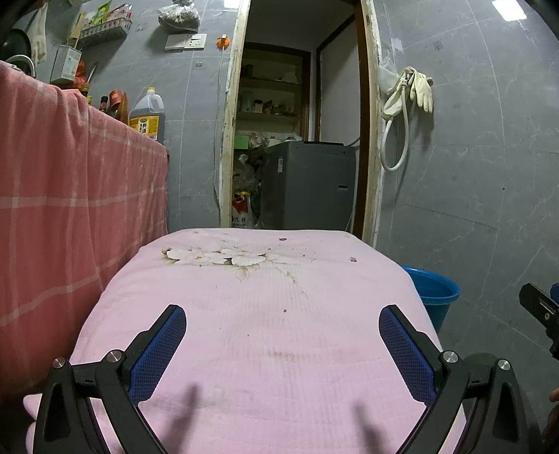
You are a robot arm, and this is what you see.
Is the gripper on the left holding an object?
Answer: No, its fingers are empty.
If I'm looking through this camera, how far away is the point at (412,374) (millimetres)?
Answer: 64 mm
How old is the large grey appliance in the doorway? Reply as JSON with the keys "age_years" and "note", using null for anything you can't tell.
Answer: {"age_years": null, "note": "The photo doesn't show how old the appliance is."}
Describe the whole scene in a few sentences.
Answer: A long surface covered in pale pink cloth stretches toward an open doorway, with a gripper's dark fingers in the foreground. A large grey appliance and some shelves can be seen through the doorway, and the walls around it are grey. Bottles and other household items sit behind a reddish cloth on the left, while gloves and a pale hose hang on the right-hand wall.
As seen in the photo, which lies farther from the camera: the point at (193,209) or the point at (396,207)?
Answer: the point at (396,207)
